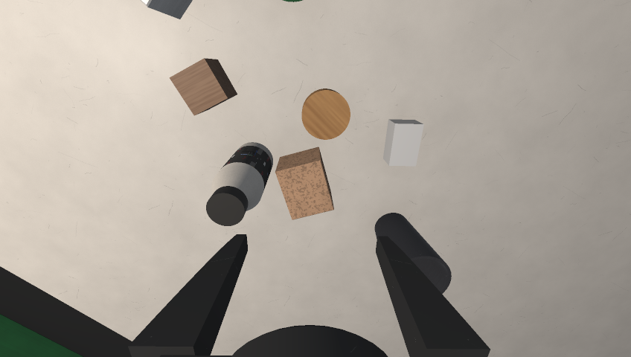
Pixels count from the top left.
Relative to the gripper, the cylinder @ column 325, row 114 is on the right.
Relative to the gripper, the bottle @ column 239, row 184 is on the left.
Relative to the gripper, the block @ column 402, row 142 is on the right.
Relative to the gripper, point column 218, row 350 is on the left.
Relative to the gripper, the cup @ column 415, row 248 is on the right.
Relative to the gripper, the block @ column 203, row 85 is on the left.
